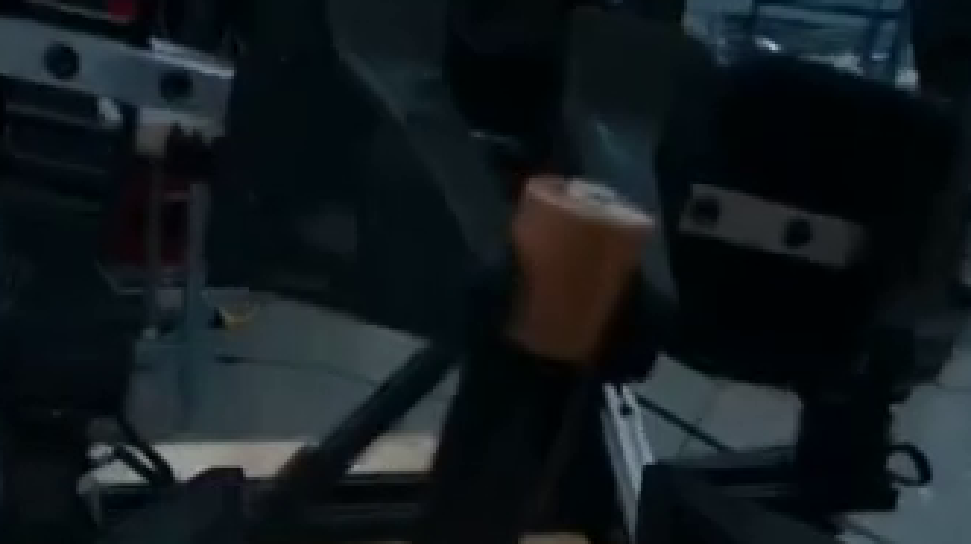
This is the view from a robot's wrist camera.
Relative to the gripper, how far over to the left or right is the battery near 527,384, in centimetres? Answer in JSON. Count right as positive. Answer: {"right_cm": 1.0}
